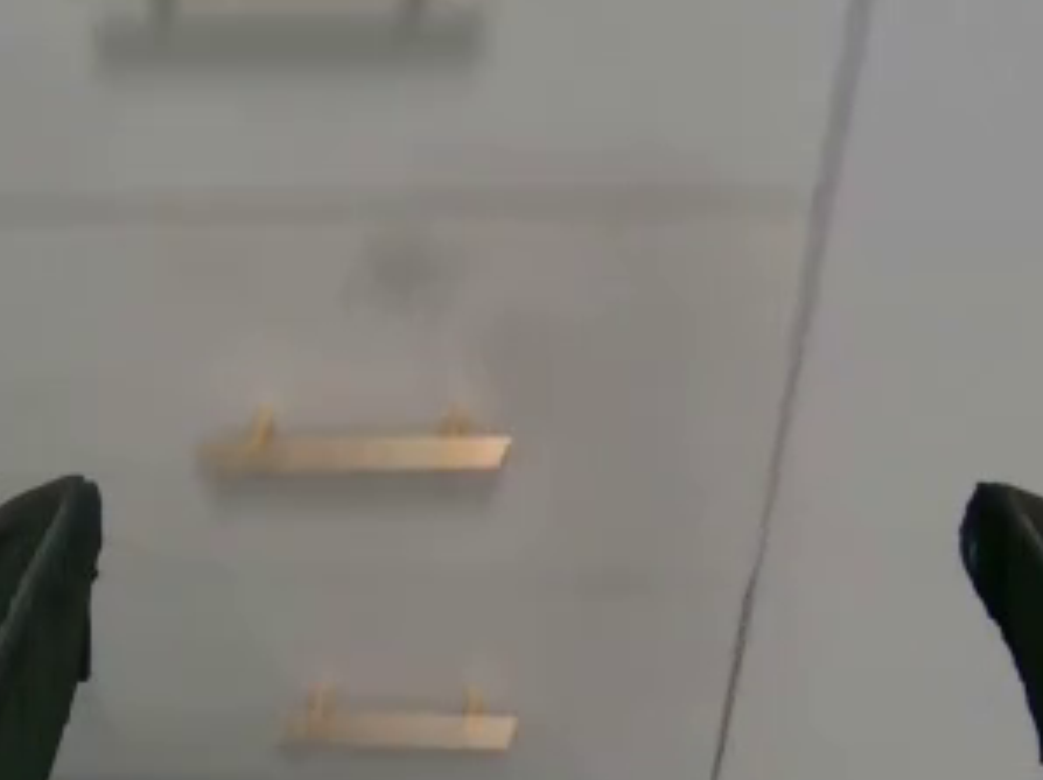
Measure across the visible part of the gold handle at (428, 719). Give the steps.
Actual size: about 14.2 cm
Edge pixels: (296, 714), (516, 723)
Size in pixels = sqrt((516 - 296)^2 + (723 - 714)^2) = 220 px
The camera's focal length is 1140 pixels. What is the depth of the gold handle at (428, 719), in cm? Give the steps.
Depth = focal length * actual size / size in pixels = 1140 * 14.2 / 220 = 73.6 cm
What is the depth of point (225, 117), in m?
0.445
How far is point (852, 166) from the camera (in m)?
0.442
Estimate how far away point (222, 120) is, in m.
0.446
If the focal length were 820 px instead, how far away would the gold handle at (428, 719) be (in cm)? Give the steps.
Depth = focal length * actual size / size in pixels = 820 * 14.2 / 220 = 52.9 cm
